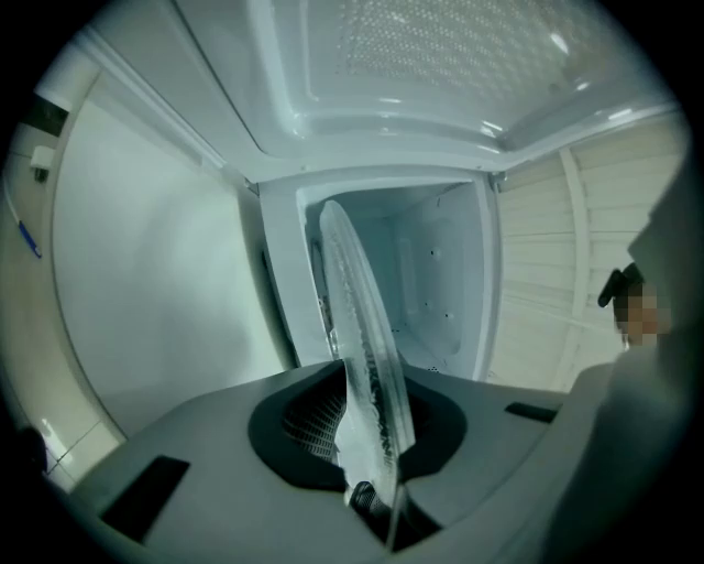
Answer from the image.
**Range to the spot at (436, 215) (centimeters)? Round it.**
21 centimeters.

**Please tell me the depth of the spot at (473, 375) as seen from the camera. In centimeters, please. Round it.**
18 centimeters.

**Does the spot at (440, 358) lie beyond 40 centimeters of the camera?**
Nope.

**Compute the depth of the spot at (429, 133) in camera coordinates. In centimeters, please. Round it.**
8 centimeters.

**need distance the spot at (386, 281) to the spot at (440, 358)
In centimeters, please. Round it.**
20 centimeters.

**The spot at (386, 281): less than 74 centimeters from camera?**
Yep.

